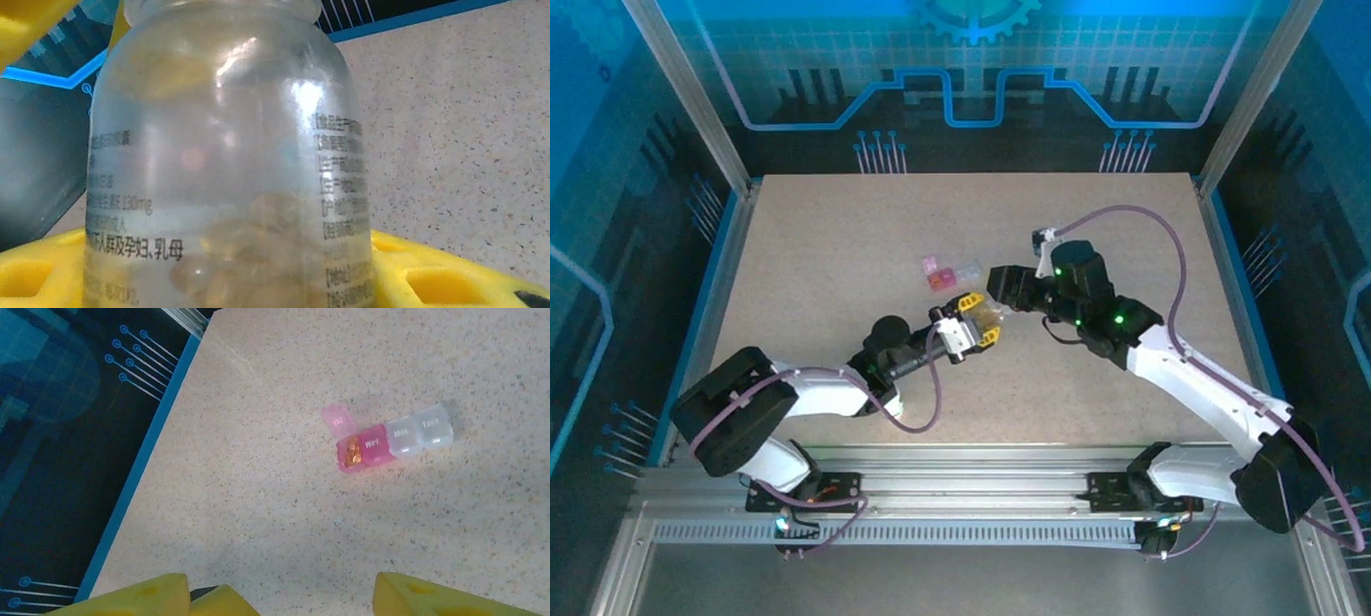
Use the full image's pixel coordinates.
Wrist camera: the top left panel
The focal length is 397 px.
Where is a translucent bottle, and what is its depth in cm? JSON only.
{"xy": [225, 145], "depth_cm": 5.2}
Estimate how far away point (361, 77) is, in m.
0.511
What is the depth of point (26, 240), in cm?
55.1
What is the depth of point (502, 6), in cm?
48.8
